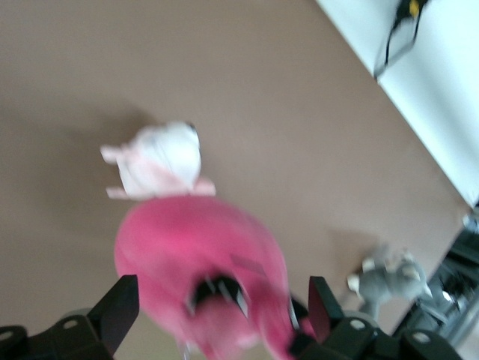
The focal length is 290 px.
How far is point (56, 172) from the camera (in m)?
0.478
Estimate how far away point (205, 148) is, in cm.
57.6
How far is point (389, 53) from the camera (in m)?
0.678
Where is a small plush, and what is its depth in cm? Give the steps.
Location: (385, 279)
Endpoints: (358, 295), (420, 266)
Span in the image = √((420 - 358)² + (295 - 266)²) = 68 px
Real span ≈ 19.9 cm
Distance from the camera = focal length · real span / span in the image = 290 · 19.9 / 68 = 84.9 cm
